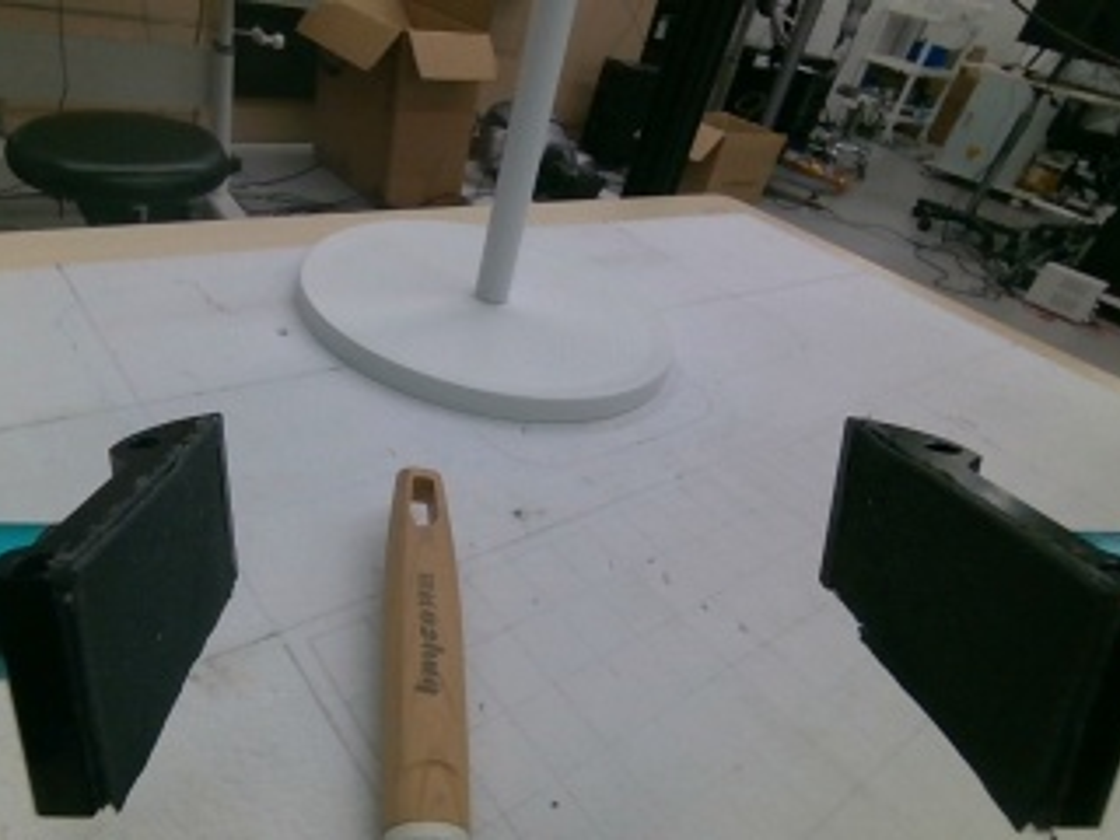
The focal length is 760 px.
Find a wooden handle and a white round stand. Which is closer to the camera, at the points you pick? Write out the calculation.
Wooden handle: at (425, 750), depth ≈ 18.8 cm
White round stand: at (561, 355), depth ≈ 38.8 cm
Comparison: 18.8 < 38.8
Answer: wooden handle
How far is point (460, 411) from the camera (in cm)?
34.8
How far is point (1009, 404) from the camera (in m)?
0.472
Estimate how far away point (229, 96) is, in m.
1.942
